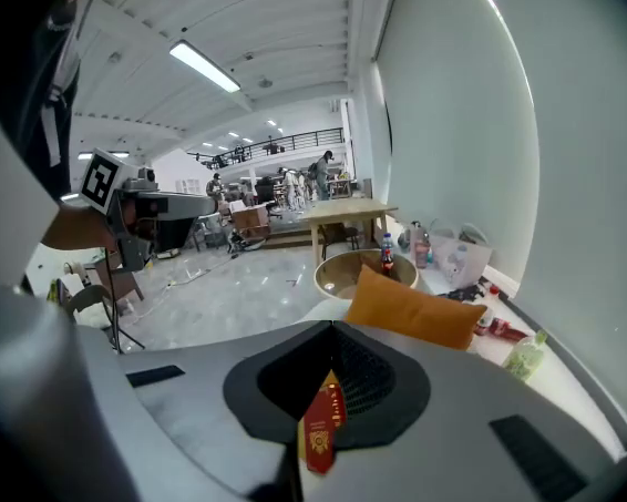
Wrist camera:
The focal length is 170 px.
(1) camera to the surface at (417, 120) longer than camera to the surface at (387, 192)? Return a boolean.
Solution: False
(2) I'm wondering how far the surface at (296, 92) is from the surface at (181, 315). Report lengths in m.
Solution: 3.84 metres or so.
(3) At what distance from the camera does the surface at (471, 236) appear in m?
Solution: 0.66 metres, roughly.
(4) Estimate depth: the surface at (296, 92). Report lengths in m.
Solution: About 2.31 metres from the camera.
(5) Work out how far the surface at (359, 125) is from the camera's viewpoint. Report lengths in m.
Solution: The camera is 2.28 metres from the surface at (359, 125).
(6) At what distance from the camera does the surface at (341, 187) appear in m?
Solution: 3.44 metres.
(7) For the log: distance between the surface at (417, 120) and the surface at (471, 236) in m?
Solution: They're about 0.96 metres apart.
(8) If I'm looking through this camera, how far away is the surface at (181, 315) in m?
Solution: It's about 1.64 metres away.
